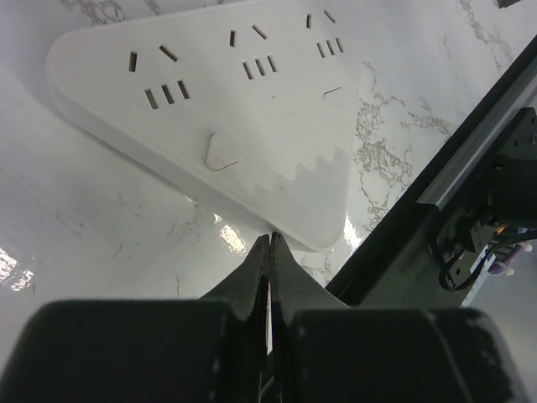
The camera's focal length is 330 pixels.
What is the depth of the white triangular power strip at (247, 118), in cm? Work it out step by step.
True size ≈ 12.5 cm
Endpoints: (55, 100), (353, 128)
Size in pixels = sqrt((353 - 55)^2 + (128 - 100)^2) = 299 px
Depth = focal length * true size / size in pixels = 330 * 12.5 / 299 = 13.8 cm
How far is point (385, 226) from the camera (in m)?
0.259
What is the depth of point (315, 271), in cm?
22.0
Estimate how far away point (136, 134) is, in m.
0.115
